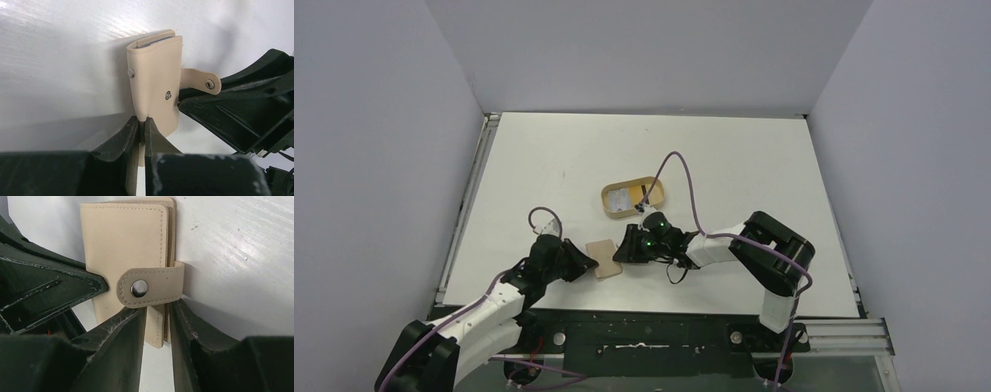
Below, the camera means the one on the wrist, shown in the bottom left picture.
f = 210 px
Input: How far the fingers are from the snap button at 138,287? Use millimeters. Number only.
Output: 39
